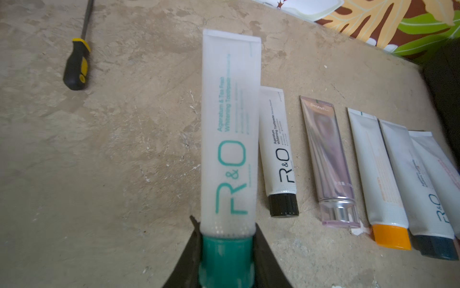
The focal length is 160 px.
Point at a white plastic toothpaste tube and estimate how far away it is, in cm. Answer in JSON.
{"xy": [273, 131], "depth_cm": 18.9}
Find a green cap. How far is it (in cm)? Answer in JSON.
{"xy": [227, 262], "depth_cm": 6.8}
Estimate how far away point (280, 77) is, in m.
0.25
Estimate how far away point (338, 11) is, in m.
0.33
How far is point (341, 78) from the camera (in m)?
0.28
